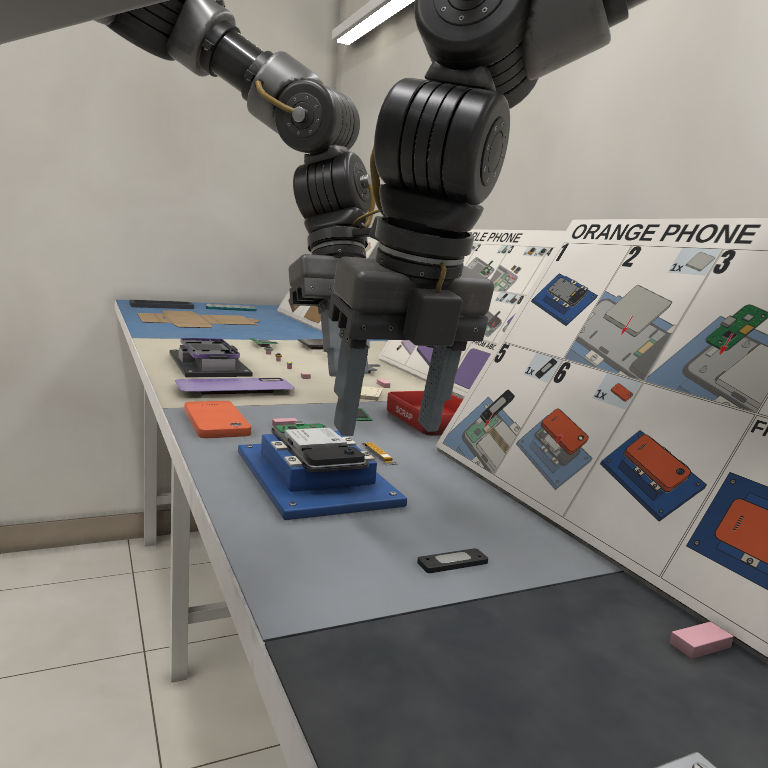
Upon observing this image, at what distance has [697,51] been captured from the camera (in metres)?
0.86

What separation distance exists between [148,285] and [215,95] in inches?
24.26

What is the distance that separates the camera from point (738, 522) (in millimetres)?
412

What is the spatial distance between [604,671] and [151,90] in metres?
1.99

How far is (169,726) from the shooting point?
133.0 centimetres

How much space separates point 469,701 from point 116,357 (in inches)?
74.81

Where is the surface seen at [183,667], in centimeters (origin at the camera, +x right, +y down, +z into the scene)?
(-46.4, 65.6, 146.3)

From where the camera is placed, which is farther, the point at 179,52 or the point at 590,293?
the point at 179,52

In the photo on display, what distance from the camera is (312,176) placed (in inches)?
28.04

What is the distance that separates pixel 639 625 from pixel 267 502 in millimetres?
297

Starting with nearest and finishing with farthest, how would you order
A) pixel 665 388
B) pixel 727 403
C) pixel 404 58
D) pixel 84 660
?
1. pixel 727 403
2. pixel 665 388
3. pixel 84 660
4. pixel 404 58

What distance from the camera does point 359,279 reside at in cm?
42.2

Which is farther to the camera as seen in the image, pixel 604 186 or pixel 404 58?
pixel 404 58

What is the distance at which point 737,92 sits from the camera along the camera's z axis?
808 mm

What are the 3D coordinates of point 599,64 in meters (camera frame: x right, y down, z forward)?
(0.348, -0.516, 1.022)

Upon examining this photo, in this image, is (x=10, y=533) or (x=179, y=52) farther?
(x=10, y=533)

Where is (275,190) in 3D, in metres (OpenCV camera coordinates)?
(-0.355, -0.634, 2.072)

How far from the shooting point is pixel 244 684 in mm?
1474

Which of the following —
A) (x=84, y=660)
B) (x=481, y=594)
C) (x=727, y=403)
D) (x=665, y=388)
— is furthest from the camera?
(x=84, y=660)

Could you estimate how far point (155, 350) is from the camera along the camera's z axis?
1163 millimetres

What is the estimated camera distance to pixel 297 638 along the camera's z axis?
354mm

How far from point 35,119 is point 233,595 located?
1.82 meters

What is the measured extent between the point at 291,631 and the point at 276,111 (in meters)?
0.56
